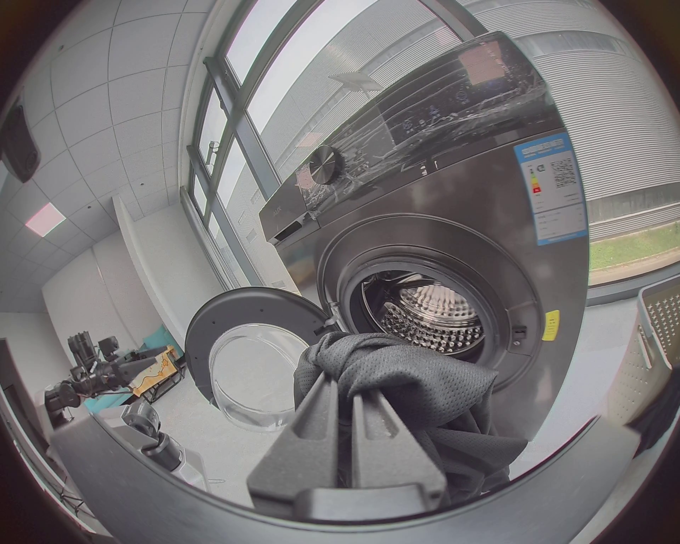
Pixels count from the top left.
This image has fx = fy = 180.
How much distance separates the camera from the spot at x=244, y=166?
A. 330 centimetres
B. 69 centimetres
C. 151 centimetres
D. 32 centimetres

C

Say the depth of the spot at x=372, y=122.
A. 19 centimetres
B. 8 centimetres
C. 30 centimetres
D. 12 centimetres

A

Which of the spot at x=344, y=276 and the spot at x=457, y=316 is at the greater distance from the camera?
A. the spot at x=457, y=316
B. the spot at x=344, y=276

A

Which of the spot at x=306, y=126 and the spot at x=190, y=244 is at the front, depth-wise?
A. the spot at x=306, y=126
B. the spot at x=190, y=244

A

